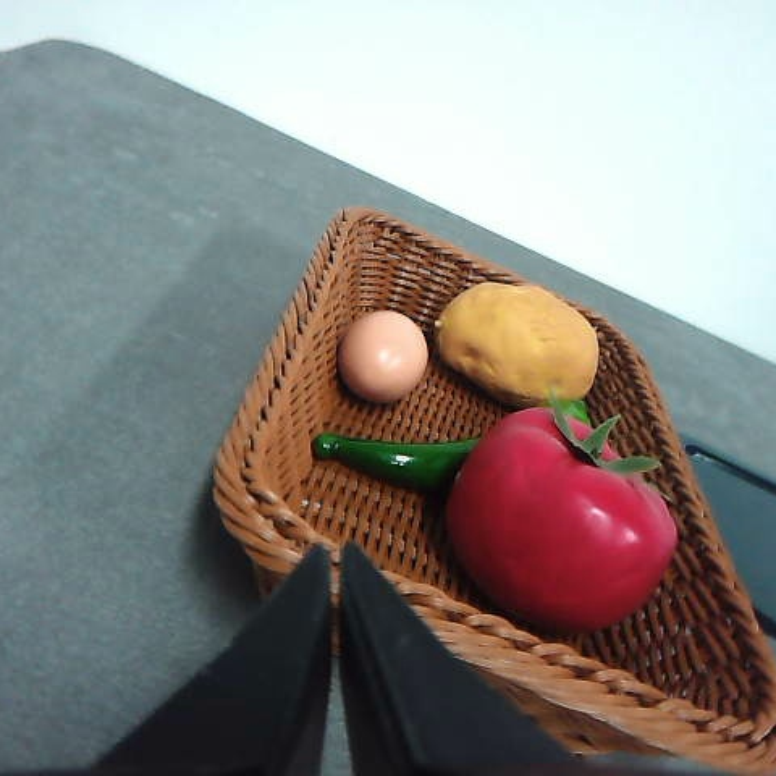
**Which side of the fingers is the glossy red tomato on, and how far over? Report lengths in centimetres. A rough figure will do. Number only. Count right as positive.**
7

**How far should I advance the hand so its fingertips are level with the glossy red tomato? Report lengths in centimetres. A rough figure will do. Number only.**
11

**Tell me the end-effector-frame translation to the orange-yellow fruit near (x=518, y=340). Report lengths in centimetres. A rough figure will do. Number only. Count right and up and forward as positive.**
9, -4, 26

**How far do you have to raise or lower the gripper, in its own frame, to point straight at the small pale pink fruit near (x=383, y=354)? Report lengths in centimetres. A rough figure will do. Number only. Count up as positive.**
-3

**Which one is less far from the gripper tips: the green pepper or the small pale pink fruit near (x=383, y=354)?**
green pepper

